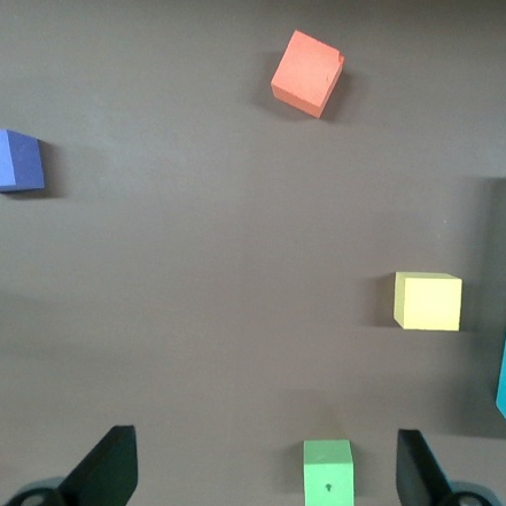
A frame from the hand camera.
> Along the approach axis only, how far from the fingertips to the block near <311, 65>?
33.8 cm
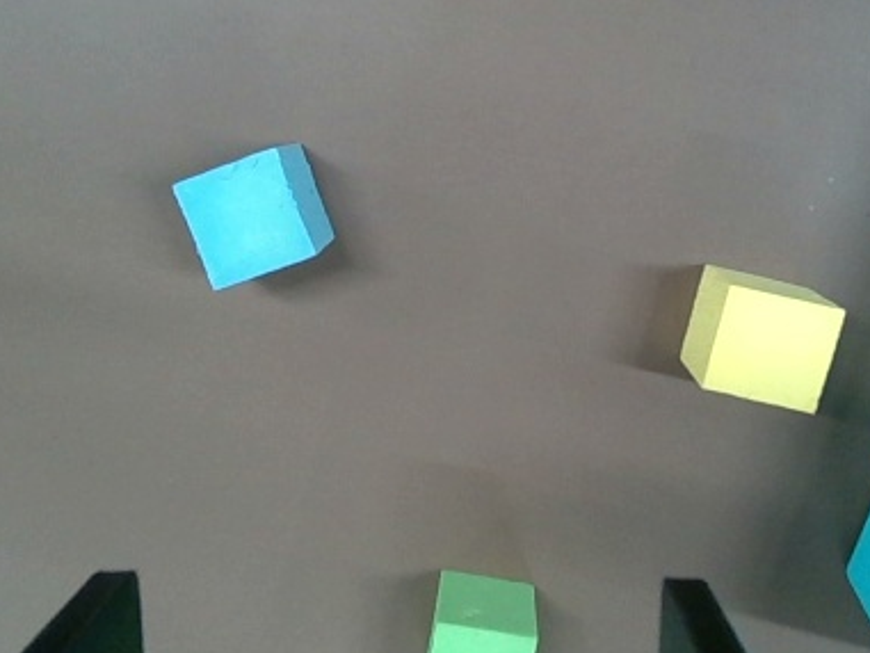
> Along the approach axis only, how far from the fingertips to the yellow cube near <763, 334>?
29.9 cm
